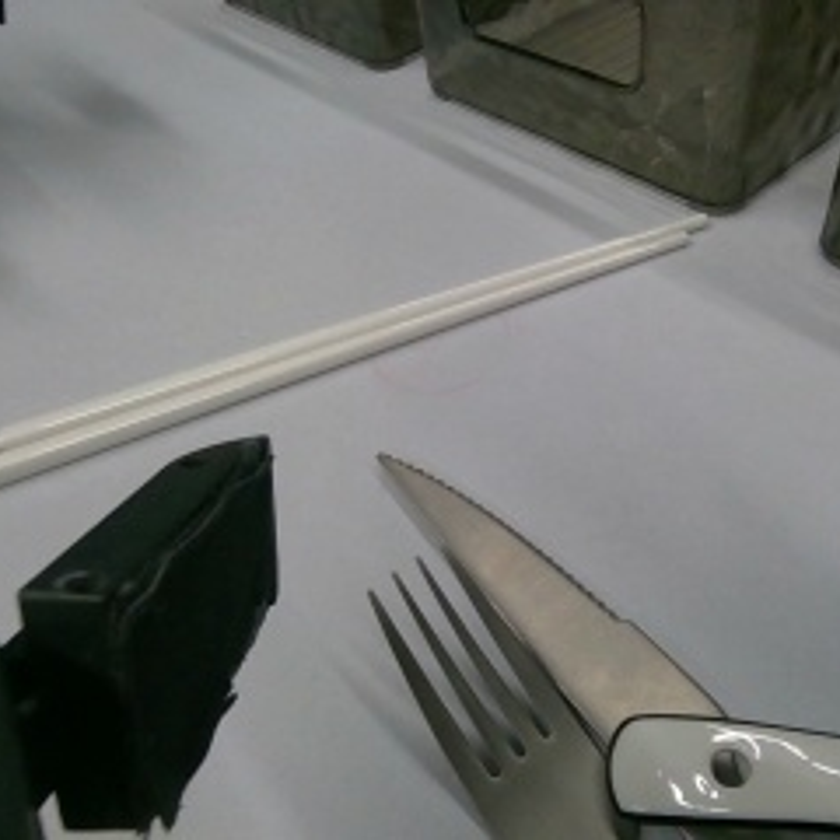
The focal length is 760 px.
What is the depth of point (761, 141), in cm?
22.9
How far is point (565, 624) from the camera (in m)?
0.155
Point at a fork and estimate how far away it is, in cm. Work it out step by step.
Location: (526, 761)
Edges: (441, 748), (553, 683)
Span in the image = √((553 - 441)² + (748 - 683)²) = 129 px
Real span ≈ 2.4 cm
Distance from the camera = focal length · real span / span in the image = 760 · 2.4 / 129 = 14.1 cm
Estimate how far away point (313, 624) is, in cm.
16.1
